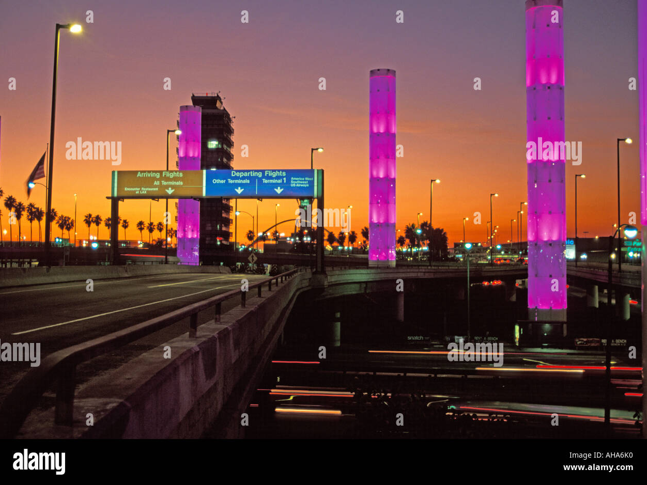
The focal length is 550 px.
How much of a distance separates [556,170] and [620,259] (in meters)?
8.91

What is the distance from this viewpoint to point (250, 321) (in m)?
11.8

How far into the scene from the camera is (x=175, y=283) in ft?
107

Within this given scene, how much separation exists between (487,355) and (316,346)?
14.2m

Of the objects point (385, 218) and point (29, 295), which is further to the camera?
point (385, 218)

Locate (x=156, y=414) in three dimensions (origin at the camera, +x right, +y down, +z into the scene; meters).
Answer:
(-1.49, 1.53, 4.85)

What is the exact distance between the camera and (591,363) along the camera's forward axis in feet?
117

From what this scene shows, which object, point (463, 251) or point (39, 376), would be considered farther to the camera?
point (463, 251)

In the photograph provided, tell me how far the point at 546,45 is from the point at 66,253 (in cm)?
4212

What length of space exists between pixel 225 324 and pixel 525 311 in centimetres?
7544

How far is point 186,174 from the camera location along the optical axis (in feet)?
158

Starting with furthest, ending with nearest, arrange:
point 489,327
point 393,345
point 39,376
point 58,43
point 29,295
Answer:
point 489,327 > point 393,345 > point 58,43 > point 29,295 > point 39,376

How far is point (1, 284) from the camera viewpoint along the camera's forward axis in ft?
80.8

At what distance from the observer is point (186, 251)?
65.7 meters

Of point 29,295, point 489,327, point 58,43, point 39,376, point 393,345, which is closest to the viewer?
point 39,376

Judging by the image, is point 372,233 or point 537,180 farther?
point 372,233

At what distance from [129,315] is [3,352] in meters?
6.32

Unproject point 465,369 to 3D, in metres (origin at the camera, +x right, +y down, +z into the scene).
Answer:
(9.11, 8.13, 35.10)

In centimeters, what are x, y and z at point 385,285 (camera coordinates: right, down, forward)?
(739, 520, 6538)

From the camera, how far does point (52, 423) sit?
3746 mm

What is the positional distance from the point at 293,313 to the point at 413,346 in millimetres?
10620

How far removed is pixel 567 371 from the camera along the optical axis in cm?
3364

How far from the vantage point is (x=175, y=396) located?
18.2 ft
